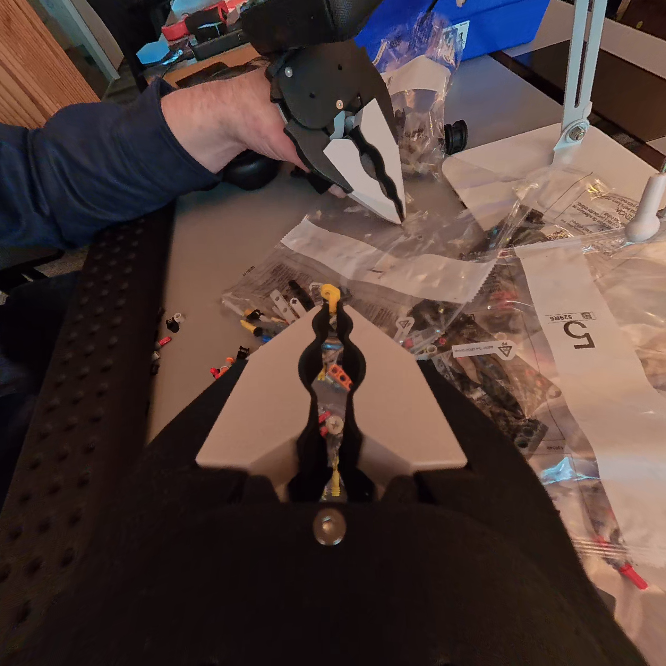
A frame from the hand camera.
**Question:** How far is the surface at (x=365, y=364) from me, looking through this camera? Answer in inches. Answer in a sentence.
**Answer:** I'd estimate 3.7 inches.

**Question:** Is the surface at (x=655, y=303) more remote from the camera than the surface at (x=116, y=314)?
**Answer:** Nope

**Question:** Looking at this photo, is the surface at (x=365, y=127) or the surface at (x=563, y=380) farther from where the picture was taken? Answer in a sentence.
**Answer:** The surface at (x=365, y=127) is further.

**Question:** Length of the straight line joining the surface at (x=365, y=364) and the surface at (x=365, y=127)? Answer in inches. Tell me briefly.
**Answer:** roughly 9.2 inches

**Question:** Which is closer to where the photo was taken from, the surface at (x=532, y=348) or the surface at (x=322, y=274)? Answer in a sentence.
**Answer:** It looks like the surface at (x=532, y=348) is nearer.

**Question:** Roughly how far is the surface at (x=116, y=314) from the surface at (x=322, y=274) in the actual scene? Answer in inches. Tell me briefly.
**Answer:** Just about 7.9 inches.

